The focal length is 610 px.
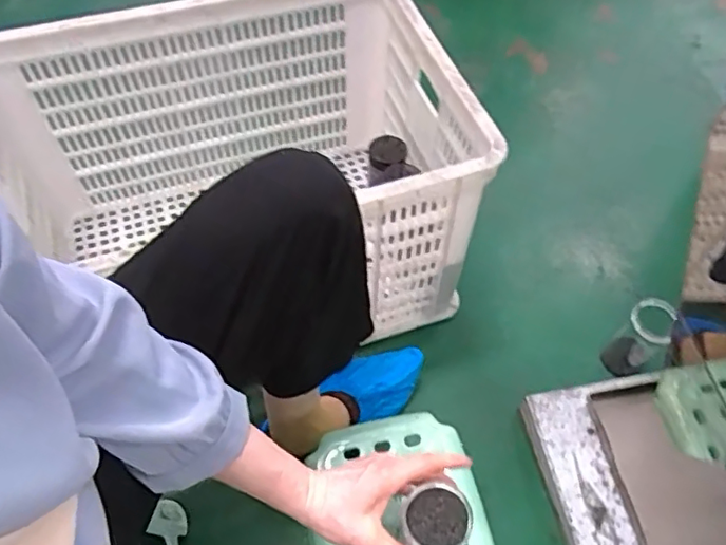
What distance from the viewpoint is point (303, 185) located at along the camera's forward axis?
52.9 cm

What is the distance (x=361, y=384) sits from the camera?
0.837 m

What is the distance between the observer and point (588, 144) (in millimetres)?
1156

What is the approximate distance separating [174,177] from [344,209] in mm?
614

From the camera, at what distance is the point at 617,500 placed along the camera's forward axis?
0.790 meters

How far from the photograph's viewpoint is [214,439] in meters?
0.489

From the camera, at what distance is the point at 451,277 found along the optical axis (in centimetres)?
91.0

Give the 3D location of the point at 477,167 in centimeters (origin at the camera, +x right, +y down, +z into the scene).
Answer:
(12.7, -11.6, 67.8)

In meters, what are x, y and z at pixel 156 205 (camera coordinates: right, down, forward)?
(-0.353, -0.115, 1.051)

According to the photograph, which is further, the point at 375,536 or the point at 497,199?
the point at 497,199

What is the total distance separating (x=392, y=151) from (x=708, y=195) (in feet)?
1.445

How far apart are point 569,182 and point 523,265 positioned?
201 mm

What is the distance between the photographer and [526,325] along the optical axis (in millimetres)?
968

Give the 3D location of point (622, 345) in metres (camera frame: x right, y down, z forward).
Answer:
(0.387, 0.109, 0.912)

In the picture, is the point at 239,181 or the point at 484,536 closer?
the point at 239,181

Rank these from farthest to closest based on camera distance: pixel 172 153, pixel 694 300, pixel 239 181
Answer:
1. pixel 172 153
2. pixel 694 300
3. pixel 239 181

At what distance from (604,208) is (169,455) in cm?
88.2

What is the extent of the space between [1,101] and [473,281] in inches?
29.55

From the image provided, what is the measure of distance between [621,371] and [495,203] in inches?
16.77

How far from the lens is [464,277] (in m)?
1.057

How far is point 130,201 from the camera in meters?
1.037

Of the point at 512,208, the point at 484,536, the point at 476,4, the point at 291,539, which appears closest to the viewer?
the point at 484,536
